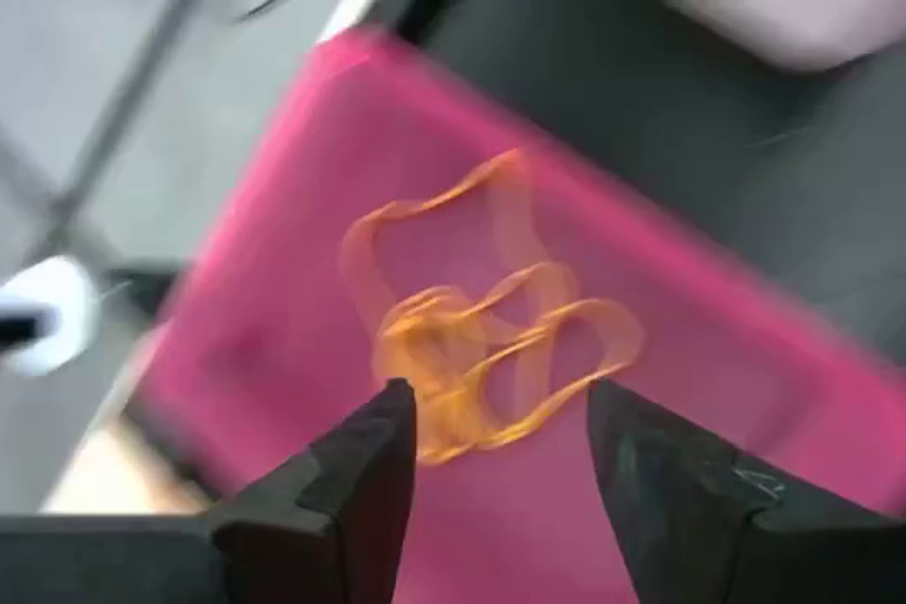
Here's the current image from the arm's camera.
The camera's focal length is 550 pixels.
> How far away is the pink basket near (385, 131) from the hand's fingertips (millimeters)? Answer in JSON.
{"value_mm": 194}
